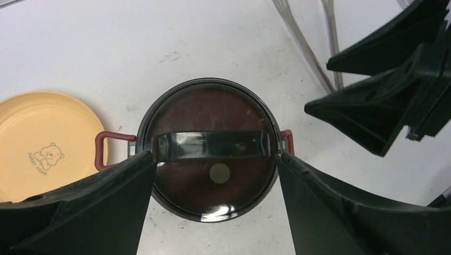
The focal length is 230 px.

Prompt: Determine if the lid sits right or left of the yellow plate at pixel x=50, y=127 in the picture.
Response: right

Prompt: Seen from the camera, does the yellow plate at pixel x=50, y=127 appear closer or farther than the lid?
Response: farther

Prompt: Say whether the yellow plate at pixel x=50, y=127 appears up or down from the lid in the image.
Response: up

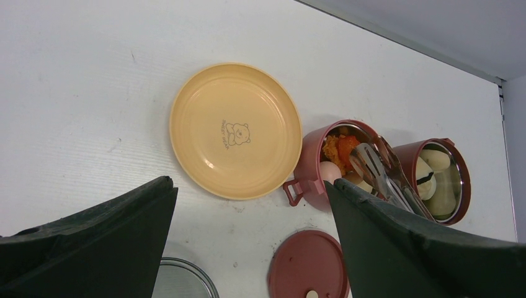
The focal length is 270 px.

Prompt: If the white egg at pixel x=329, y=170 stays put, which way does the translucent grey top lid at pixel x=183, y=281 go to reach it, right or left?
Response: right

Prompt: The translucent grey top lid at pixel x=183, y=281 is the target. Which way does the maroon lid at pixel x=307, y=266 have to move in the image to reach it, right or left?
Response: left

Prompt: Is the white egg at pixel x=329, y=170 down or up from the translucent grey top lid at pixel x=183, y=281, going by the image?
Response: up

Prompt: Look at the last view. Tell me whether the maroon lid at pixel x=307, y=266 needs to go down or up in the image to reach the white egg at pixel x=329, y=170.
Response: up

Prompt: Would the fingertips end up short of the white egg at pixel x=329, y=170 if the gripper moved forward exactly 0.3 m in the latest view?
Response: no

